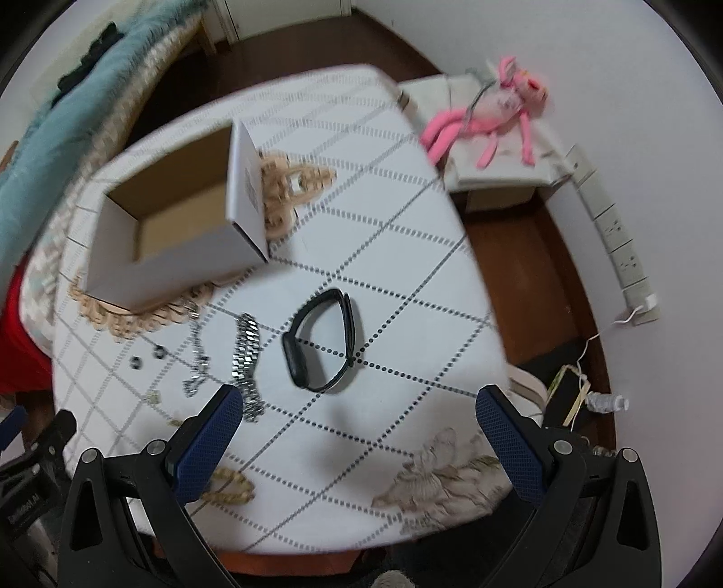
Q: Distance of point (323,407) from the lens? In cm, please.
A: Its depth is about 19.7 centimetres.
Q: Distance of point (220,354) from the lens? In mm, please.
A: Its depth is about 209 millimetres.
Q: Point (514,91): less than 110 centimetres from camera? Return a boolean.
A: True
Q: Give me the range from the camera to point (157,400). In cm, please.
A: Somewhere near 20.0 centimetres.
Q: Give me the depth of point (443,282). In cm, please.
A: Its depth is about 21.6 centimetres.
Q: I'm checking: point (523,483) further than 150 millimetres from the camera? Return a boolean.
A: False
